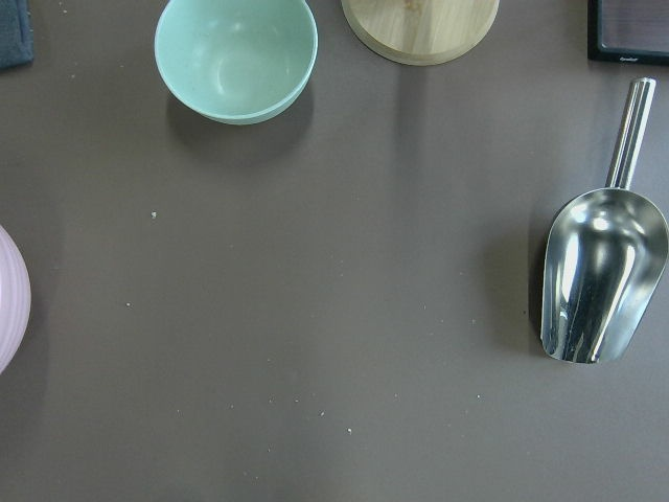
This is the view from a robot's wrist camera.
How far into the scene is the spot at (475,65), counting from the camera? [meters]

I'd estimate 0.456 m.

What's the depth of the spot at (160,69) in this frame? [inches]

The spot at (160,69) sits about 15.5 in away.

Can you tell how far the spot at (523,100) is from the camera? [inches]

17.7 in.

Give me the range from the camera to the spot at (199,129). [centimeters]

Maybe 44.8 cm.

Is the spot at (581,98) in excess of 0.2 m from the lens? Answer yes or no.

Yes

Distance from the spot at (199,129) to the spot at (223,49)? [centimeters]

They're about 7.5 cm apart.

